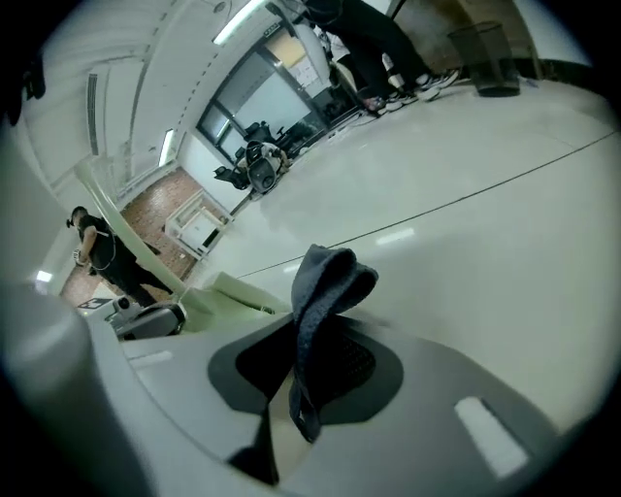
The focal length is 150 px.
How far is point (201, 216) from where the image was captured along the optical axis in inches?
129.26

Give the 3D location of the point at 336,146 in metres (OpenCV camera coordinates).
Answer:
(0.163, -0.636, 0.842)

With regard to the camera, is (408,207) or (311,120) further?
(311,120)

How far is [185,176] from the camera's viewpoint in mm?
3441

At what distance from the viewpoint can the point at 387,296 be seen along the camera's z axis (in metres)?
0.128

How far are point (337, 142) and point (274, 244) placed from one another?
3.217 ft

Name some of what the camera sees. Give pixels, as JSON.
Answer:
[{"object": "dark blue cloth", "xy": [325, 282]}]

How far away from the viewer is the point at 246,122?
2664 mm

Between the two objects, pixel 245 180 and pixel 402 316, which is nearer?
pixel 402 316

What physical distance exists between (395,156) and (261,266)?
0.420m

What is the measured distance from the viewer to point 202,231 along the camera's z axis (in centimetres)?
322.8

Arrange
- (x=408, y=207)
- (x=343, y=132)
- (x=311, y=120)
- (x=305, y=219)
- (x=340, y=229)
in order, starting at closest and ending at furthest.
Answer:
(x=408, y=207)
(x=340, y=229)
(x=305, y=219)
(x=343, y=132)
(x=311, y=120)

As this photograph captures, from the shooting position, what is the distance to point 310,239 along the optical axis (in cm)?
28.6

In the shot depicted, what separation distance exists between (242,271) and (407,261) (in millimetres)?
427

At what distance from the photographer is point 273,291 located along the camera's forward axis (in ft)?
0.851

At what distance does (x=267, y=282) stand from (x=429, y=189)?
324 mm

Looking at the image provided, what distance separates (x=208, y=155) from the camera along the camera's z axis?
121.13 inches

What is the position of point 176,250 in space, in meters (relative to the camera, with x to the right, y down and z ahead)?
(-3.341, 0.173, 2.870)
